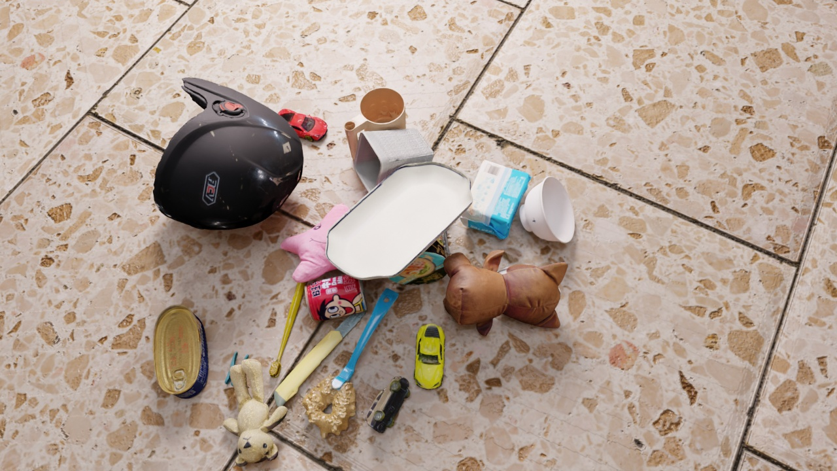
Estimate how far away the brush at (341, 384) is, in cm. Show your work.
Opposite edges: (397, 296), (308, 418)
Physical span parallel to the image plane ≈ 24.1 cm
Span in the image = √((397 − 308)² + (418 − 296)²) = 151 px
Focal length ≈ 600 px
Depth = focal length × physical span / span in the image = 600 × 24.1 / 151 = 95.8 cm
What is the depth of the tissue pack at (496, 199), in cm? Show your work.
Opposite edges: (507, 167), (483, 231)
Physical span parallel to the image plane ≈ 12.2 cm
Span in the image = √((507 − 483)² + (231 − 167)²) = 68 px
Depth = focal length × physical span / span in the image = 600 × 12.2 / 68 = 107.6 cm
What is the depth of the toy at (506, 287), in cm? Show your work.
Opposite edges: (445, 292), (560, 292)
Physical span parallel to the image plane ≈ 18.5 cm
Span in the image = 560 − 445 = 115 px
Depth = focal length × physical span / span in the image = 600 × 18.5 / 115 = 96.5 cm
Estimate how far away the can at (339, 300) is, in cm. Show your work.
Opposite edges: (307, 303), (363, 291)
Physical span parallel to the image plane ≈ 9.4 cm
Span in the image = √((363 − 307)² + (303 − 291)²) = 57 px
Depth = focal length × physical span / span in the image = 600 × 9.4 / 57 = 98.9 cm
